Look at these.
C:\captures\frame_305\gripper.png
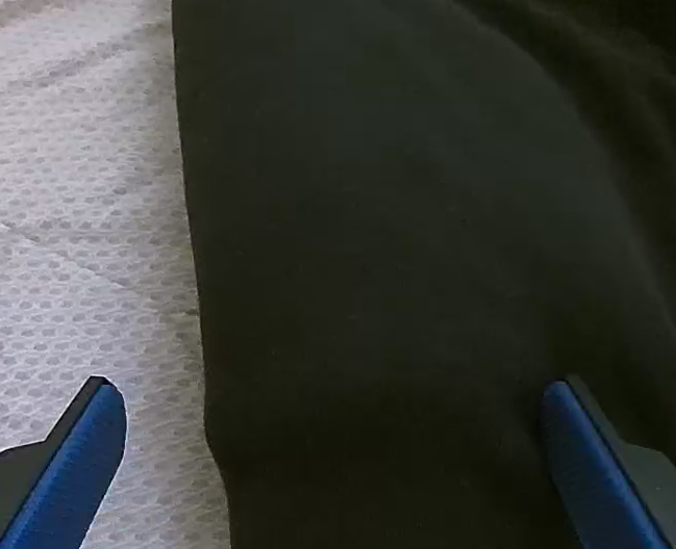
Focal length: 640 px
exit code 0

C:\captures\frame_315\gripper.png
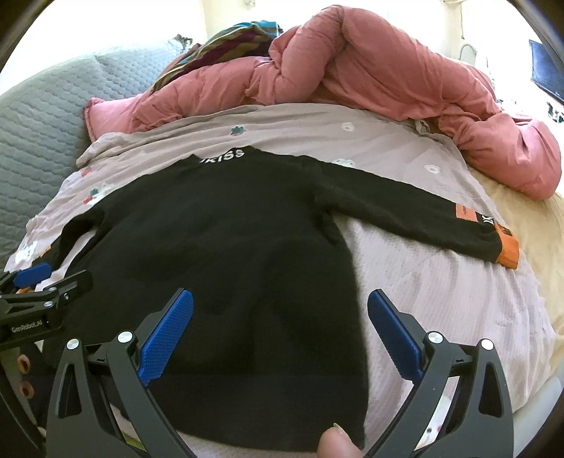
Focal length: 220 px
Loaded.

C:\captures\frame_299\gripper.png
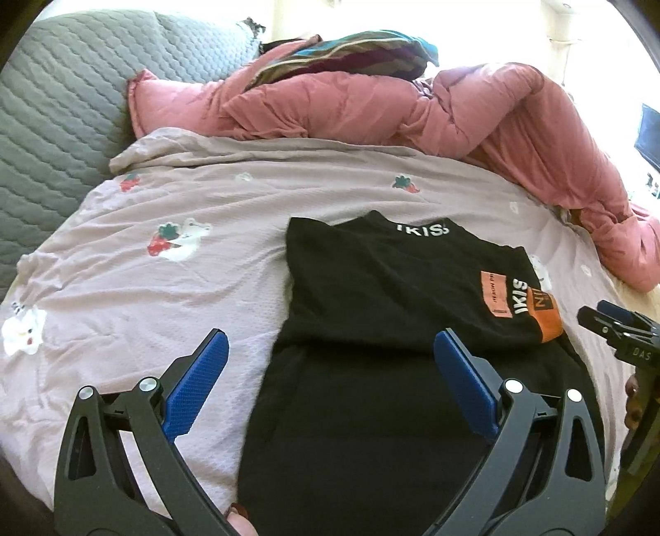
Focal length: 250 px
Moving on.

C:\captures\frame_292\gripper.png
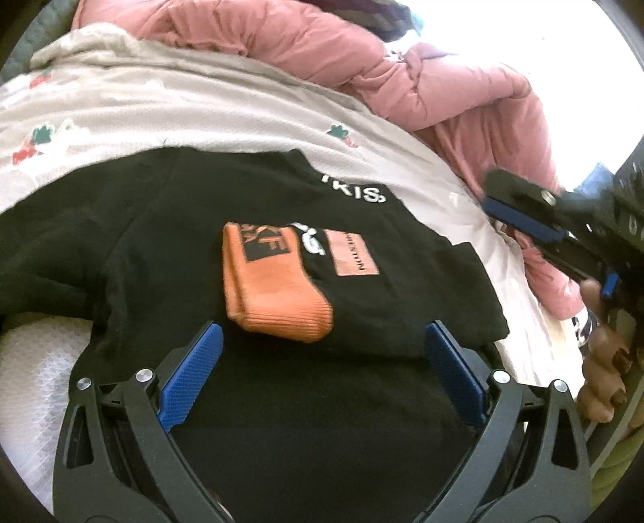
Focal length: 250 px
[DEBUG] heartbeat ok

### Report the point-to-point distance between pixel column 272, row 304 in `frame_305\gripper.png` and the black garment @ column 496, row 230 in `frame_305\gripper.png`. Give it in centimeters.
4.8 cm

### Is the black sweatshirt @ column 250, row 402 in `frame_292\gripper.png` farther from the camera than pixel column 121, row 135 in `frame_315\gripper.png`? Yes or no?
No

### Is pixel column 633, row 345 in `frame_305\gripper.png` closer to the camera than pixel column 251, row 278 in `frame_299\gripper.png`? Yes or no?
Yes

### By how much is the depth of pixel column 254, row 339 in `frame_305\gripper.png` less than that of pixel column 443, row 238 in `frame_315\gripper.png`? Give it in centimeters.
9.5 cm

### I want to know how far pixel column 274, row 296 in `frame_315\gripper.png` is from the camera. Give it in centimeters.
18.9 cm

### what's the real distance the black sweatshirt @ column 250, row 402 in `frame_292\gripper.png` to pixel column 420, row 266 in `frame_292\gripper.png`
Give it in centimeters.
21.0 cm

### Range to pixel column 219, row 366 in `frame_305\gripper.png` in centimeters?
12.7 cm

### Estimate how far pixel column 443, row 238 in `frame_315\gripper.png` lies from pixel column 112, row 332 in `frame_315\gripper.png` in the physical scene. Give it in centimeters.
39.9 cm

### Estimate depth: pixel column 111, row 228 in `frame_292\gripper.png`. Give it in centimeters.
9.6 cm

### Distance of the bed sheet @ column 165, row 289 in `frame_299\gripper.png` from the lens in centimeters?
24.4 cm

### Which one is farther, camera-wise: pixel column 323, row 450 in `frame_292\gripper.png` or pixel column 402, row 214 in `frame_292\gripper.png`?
Pixel column 402, row 214 in `frame_292\gripper.png`

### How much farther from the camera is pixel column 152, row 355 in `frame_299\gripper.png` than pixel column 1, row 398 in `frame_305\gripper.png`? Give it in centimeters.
4.5 cm

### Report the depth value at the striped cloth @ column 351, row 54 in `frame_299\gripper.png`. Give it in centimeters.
47.3 cm

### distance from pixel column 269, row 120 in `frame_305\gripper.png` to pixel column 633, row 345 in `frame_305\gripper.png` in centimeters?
9.4 cm

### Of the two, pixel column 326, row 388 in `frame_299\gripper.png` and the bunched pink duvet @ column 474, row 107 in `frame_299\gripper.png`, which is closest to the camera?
Pixel column 326, row 388 in `frame_299\gripper.png`

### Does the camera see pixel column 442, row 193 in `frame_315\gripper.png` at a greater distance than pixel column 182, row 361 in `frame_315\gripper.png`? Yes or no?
Yes

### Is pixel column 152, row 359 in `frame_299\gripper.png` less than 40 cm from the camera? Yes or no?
Yes

